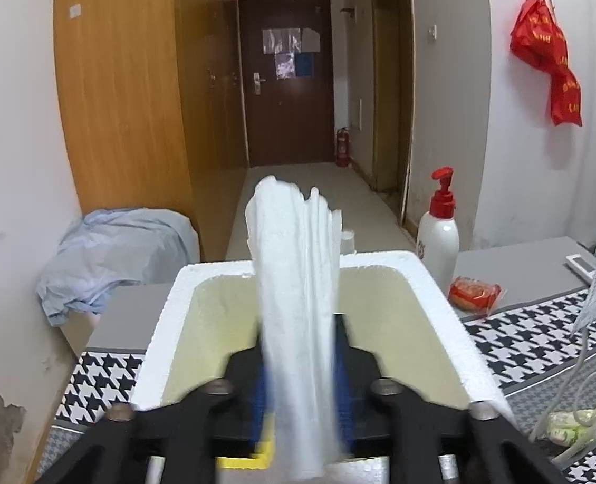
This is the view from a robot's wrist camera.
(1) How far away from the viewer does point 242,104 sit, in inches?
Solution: About 136.0 in.
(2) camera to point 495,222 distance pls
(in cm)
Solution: Close to 136.8 cm.
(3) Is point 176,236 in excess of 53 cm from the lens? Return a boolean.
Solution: true
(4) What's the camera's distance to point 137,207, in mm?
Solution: Looks like 1326 mm.
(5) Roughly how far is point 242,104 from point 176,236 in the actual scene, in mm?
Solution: 2720 mm
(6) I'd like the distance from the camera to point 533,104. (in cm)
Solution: About 109.0 cm.
